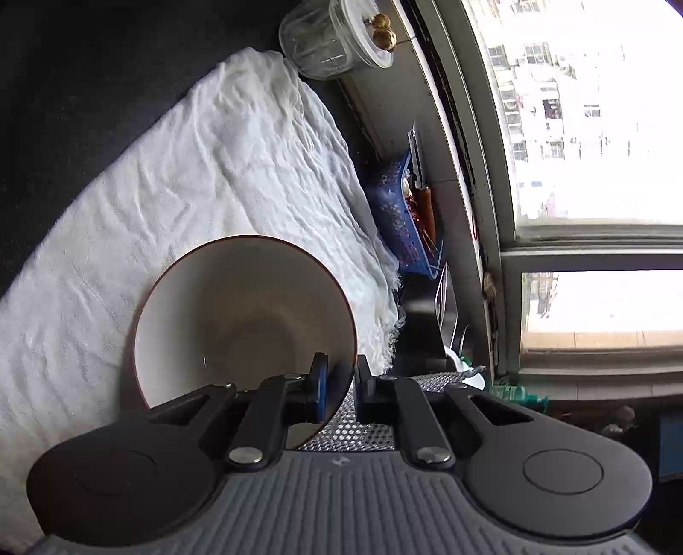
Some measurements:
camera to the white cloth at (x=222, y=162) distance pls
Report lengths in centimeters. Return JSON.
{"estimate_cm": 19.7}
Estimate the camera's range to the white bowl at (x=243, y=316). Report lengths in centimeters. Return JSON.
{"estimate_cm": 17.0}
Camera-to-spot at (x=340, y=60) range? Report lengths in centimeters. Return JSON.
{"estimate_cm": 24.1}
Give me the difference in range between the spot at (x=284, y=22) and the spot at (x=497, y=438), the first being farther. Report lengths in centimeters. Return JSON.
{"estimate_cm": 16.4}
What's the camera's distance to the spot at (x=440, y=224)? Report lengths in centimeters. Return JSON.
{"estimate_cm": 47.0}
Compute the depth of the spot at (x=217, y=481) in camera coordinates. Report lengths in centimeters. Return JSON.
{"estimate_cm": 4.9}
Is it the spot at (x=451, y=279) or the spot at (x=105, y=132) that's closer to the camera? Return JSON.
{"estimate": "spot at (x=105, y=132)"}
